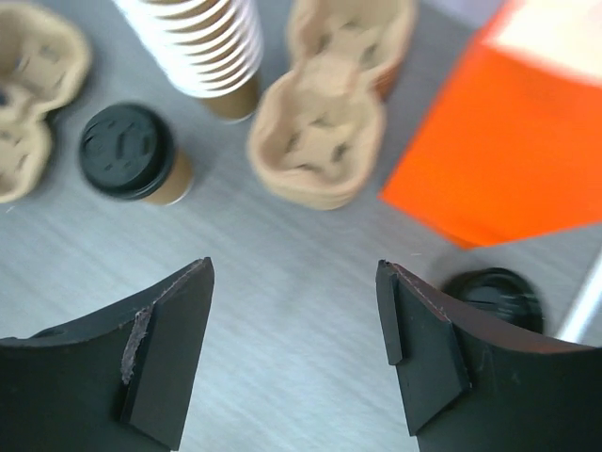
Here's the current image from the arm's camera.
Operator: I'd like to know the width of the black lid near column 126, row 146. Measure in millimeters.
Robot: ~80 mm
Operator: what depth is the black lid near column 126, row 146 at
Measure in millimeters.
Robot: ~315 mm
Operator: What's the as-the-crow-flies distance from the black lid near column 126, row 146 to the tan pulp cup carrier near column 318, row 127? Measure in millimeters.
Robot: ~173 mm
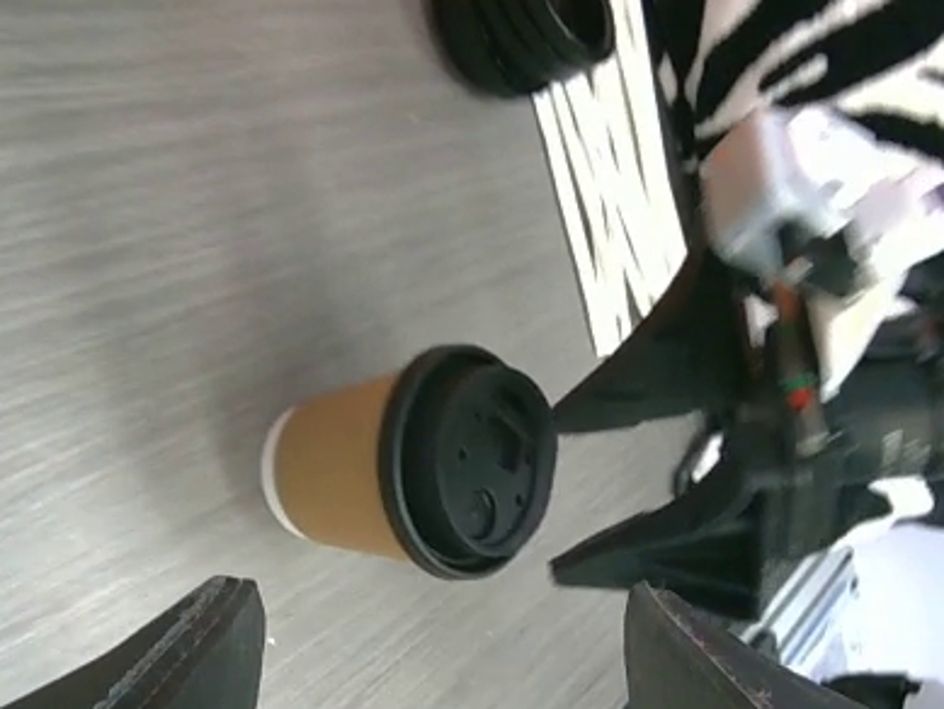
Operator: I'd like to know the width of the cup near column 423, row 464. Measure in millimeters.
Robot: ~79 mm
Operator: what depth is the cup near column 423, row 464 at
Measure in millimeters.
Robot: ~332 mm
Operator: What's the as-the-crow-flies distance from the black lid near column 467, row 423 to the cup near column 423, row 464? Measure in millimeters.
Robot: ~23 mm
